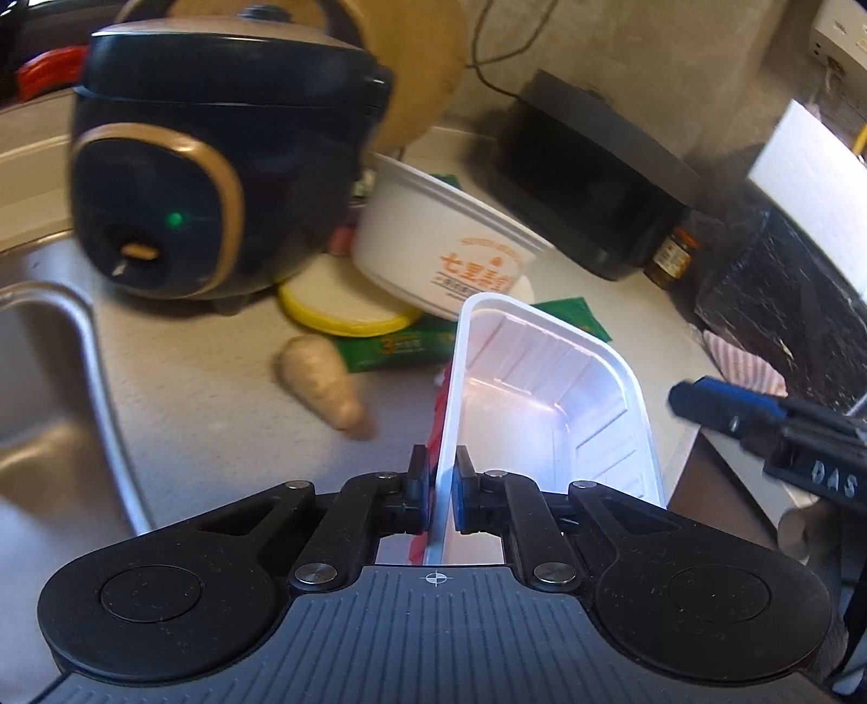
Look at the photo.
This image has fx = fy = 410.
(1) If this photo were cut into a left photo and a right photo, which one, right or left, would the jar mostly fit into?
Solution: right
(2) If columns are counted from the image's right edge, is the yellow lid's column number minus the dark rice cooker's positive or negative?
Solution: negative
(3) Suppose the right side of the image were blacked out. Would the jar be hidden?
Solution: yes
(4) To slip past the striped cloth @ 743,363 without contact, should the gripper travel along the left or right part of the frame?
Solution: left
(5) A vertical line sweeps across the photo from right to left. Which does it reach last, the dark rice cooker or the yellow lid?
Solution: the dark rice cooker
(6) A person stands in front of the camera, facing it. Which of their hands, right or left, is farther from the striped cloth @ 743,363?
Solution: right
